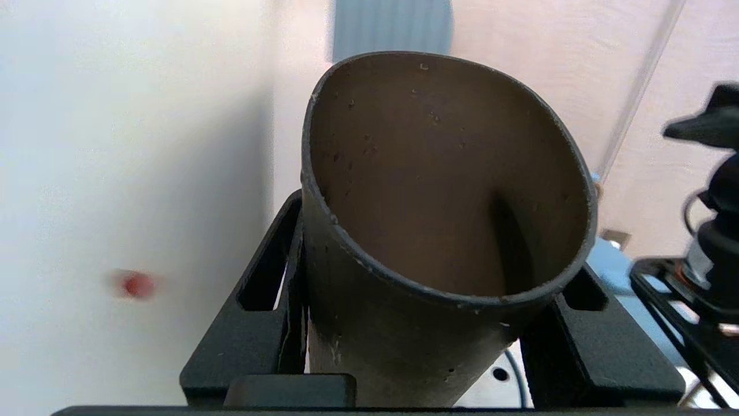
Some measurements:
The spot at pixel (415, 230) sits 16.5 centimeters from the camera.
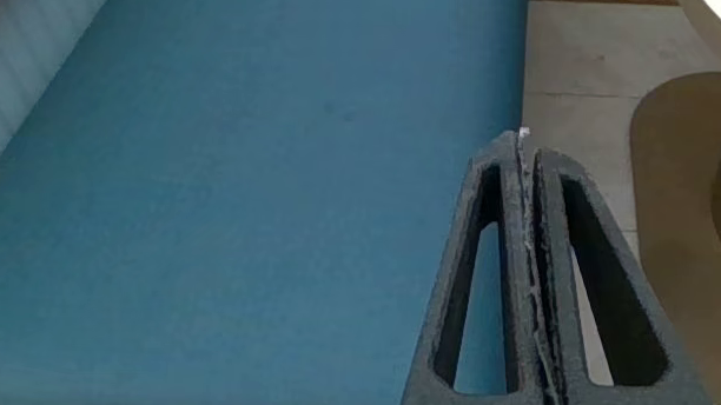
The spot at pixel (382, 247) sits 67.8 centimeters from the camera.
